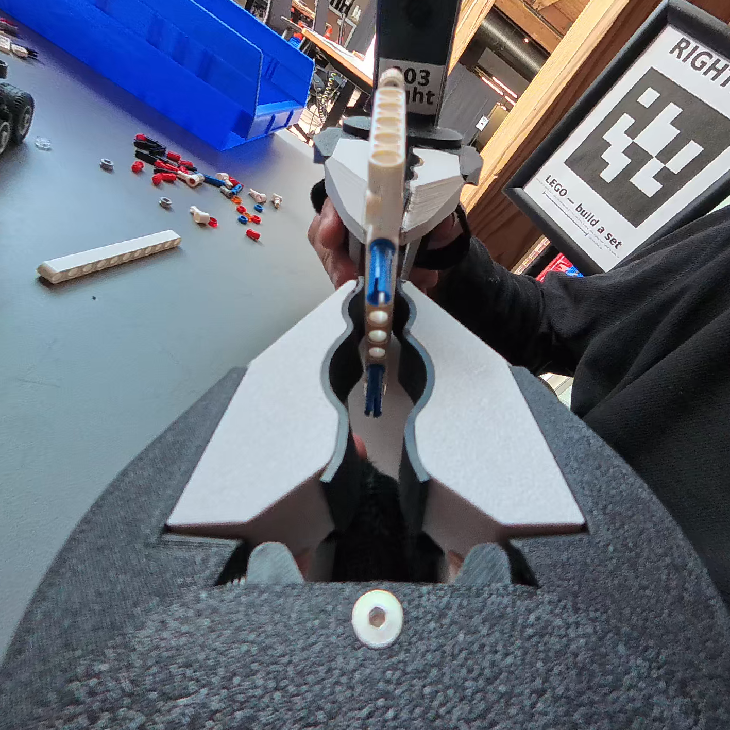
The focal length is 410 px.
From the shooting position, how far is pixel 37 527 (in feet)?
0.446

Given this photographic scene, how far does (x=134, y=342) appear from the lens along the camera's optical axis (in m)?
0.200

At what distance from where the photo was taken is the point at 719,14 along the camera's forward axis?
56.2cm

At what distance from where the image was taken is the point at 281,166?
0.477 meters

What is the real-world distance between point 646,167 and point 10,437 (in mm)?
691

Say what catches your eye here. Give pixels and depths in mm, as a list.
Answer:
- white beam assembly (385, 179): 85 mm

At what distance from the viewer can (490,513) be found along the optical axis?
67 mm

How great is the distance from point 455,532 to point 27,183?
0.290 metres

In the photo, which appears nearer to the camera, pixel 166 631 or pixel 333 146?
pixel 166 631

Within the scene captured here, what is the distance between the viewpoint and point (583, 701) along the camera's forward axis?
45 millimetres

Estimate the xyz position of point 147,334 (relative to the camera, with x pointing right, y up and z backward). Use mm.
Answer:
(-105, 16, -207)

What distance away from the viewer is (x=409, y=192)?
0.496 ft

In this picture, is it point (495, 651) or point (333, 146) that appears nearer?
point (495, 651)

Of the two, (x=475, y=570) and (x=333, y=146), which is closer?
(x=475, y=570)

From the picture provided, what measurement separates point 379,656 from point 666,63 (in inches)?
28.72

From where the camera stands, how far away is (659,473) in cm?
27.0

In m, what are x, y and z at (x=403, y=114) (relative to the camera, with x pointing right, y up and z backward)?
(0.009, 0.060, -0.094)

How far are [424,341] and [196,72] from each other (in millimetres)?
402
